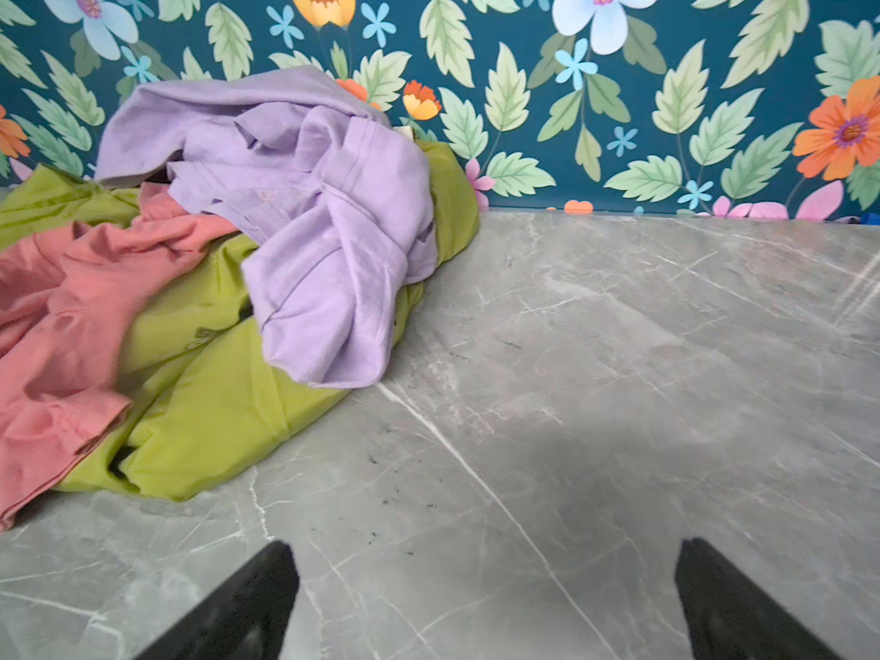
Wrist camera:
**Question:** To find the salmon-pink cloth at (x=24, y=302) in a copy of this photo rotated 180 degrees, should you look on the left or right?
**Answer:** right

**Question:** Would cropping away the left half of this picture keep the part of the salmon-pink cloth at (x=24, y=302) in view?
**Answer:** no

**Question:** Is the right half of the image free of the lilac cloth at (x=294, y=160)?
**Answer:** yes

